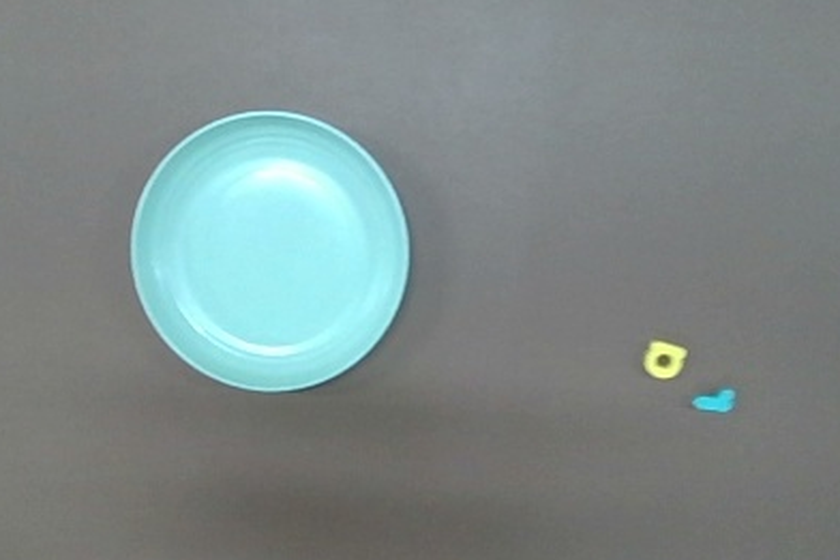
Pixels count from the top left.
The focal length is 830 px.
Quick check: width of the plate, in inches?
7.8 inches.
